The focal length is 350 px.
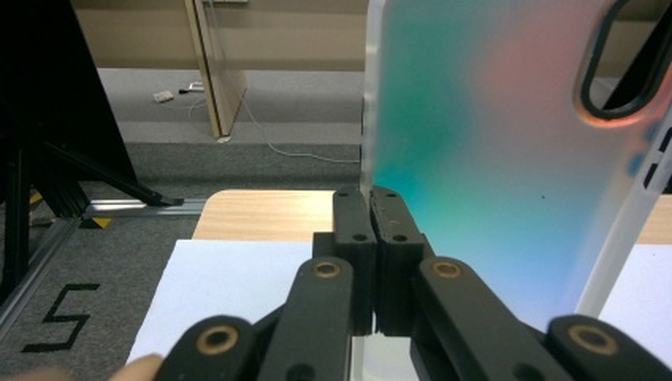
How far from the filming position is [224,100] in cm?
157.7

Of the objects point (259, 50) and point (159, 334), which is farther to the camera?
point (259, 50)

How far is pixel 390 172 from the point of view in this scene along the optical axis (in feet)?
0.45

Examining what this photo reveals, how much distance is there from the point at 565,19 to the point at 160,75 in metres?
2.31

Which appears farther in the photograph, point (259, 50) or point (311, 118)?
point (311, 118)

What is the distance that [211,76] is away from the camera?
1.45 m

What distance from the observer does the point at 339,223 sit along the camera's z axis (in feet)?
0.29

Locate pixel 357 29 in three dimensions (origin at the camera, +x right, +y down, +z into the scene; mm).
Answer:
(92, -661, 1408)

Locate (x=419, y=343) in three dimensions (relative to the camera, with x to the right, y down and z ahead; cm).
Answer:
(1.8, 3.2, 7.2)

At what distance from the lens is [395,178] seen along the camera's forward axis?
13.8 centimetres

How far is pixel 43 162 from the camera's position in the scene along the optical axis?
1038mm

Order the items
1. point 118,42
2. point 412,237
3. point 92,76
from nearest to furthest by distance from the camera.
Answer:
point 412,237 < point 92,76 < point 118,42

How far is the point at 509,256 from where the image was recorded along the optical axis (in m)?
0.16

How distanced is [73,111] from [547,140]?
122.7 cm

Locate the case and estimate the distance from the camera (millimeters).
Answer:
(493, 159), 132 millimeters

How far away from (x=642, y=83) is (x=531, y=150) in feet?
4.67

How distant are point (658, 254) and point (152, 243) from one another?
1212 mm

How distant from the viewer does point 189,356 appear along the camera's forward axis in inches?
2.05
